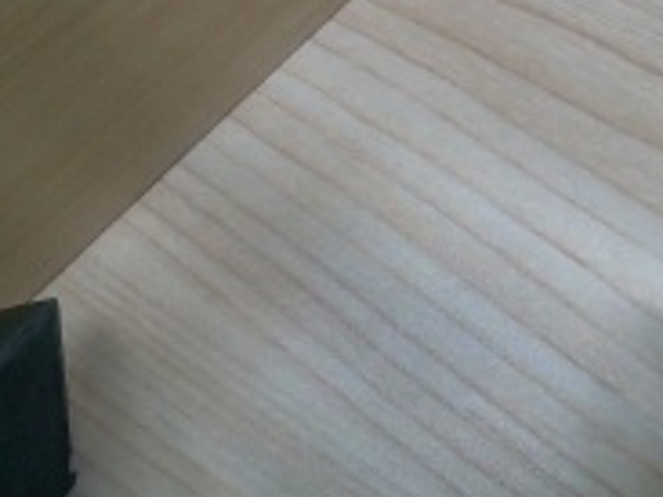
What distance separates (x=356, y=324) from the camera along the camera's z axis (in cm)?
11.3

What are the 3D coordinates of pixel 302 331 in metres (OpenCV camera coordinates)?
(-0.004, 0.012, 0.112)

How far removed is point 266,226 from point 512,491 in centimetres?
5.2

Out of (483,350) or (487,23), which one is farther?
(487,23)

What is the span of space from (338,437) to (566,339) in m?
0.036

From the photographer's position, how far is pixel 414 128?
0.132 meters

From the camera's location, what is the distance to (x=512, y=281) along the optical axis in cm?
11.7

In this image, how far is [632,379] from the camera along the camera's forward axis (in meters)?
0.109

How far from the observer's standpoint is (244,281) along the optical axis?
11.7 cm

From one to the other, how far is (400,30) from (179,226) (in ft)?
0.180

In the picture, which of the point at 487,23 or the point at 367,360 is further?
the point at 487,23

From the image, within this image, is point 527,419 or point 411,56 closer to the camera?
point 527,419

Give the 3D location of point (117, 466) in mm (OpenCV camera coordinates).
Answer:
(-28, 29, 101)

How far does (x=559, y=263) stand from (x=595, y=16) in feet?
0.175

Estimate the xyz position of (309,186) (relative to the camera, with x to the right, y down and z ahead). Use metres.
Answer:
(-0.004, -0.010, 0.126)

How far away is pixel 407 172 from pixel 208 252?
3.4cm

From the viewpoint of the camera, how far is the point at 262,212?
123 millimetres

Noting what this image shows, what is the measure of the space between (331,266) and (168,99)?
35 mm

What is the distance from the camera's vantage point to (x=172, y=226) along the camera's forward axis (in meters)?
0.121

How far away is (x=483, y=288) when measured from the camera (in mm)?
116

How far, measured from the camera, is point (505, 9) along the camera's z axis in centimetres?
14.7
